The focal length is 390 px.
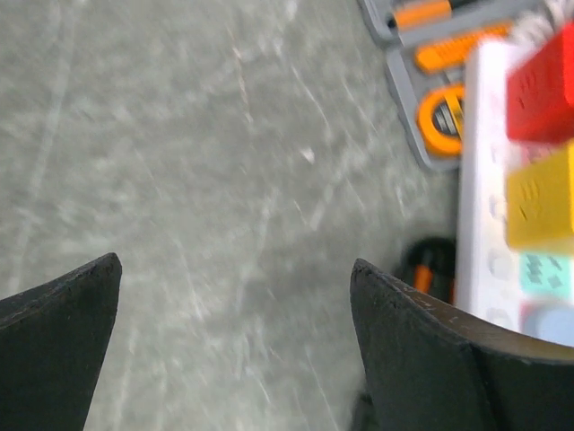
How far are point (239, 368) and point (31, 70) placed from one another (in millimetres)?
365

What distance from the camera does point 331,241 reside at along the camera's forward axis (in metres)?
0.358

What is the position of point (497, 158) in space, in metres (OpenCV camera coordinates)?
(0.159, -0.043, 0.310)

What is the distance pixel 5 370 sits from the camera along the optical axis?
2.87 inches

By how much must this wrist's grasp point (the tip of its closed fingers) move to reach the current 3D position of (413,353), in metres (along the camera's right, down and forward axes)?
(0.050, 0.014, -0.054)

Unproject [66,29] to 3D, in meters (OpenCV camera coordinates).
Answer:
(-0.231, -0.196, 0.384)

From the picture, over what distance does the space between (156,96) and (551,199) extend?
33.6 centimetres

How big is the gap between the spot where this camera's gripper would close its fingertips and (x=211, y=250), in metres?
0.213

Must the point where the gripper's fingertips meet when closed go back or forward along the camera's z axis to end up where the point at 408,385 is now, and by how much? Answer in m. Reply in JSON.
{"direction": "back", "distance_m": 0.052}

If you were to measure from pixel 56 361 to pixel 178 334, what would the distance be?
262mm

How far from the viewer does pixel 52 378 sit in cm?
9.1

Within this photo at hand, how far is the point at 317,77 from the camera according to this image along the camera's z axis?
1.251 feet

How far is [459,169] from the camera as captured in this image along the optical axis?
1.214ft

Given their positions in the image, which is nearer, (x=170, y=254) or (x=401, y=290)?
(x=401, y=290)

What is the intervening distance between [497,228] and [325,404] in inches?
7.85

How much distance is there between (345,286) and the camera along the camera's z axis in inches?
13.85

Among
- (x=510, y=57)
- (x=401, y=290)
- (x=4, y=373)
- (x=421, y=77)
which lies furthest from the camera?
(x=421, y=77)

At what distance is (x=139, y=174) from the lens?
14.30 inches

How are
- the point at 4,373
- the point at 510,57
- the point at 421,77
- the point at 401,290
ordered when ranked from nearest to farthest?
the point at 4,373 < the point at 401,290 < the point at 510,57 < the point at 421,77

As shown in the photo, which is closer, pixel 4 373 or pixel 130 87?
pixel 4 373

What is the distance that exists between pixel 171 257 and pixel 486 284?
0.257m

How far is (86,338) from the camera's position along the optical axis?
111 mm

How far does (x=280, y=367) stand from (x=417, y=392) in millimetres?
268

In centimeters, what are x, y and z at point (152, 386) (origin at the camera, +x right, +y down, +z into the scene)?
(-12.0, 15.3, 33.5)

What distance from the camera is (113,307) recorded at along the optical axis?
0.135 metres

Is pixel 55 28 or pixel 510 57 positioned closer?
pixel 510 57

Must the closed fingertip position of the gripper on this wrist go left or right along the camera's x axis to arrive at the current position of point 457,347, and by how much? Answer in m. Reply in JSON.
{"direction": "right", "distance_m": 0.052}
